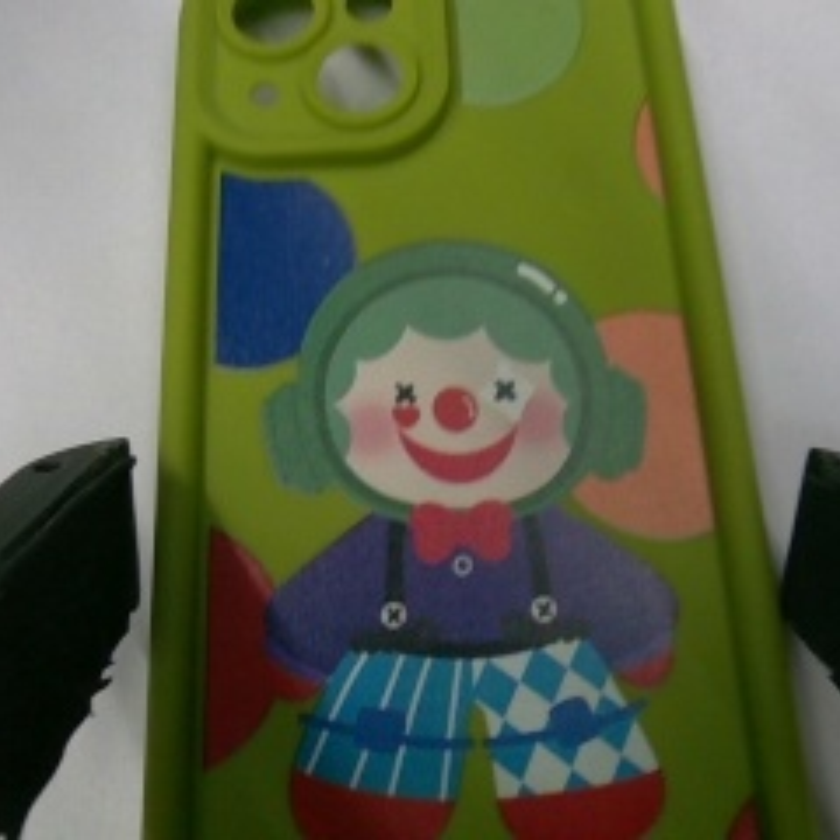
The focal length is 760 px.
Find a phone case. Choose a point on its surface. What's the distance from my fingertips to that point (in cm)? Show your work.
Where the fingertips would meet: pixel (444, 478), depth ≈ 11.2 cm
Phone case: pixel (470, 656), depth ≈ 9.0 cm
Forward = object depth − fingertip depth = 9.0 − 11.2 = -2.2 cm
Right of the fingertips ≈ 0.1 cm
Down from the fingertips ≈ 1.9 cm
Total distance = √(forward² + right² + down²) = √((-2.2)² + 0.1² + 1.9²) = 2.9 cm
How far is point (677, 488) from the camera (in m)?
0.09
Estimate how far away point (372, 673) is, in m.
0.09
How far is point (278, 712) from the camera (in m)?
0.09
